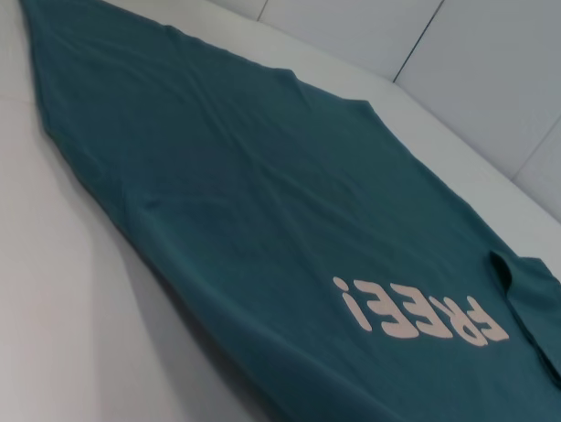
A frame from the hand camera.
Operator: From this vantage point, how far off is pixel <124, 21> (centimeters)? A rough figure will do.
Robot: I'd estimate 64 cm.
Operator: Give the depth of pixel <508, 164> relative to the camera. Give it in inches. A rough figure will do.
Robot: It's about 42 in away.
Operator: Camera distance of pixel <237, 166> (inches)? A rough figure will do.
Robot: 19 in.
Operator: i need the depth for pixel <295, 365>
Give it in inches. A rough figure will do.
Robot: Roughly 12 in from the viewpoint.
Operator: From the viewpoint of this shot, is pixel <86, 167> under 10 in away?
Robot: no
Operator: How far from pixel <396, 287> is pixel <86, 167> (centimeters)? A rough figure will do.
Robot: About 24 cm, straight-line.
